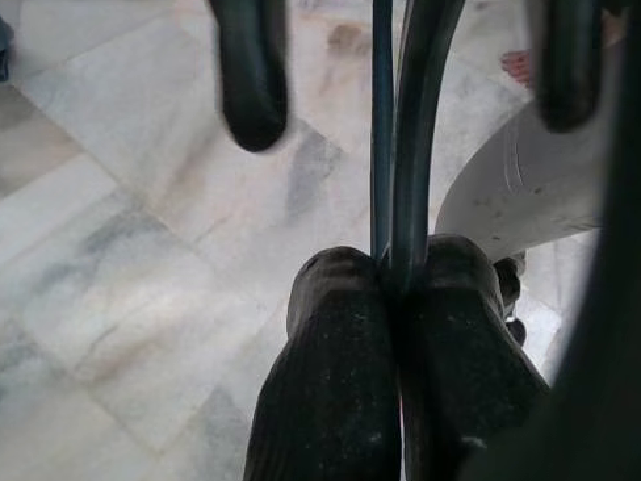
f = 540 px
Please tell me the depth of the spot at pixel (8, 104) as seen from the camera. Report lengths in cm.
approximately 106.5cm

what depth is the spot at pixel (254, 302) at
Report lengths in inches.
approximately 34.6in

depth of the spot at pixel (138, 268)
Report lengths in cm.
approximately 91.7cm

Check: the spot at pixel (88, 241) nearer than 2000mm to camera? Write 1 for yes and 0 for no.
1

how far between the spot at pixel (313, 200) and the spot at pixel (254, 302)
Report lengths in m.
approximately 0.206m

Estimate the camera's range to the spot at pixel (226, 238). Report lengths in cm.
approximately 92.4cm

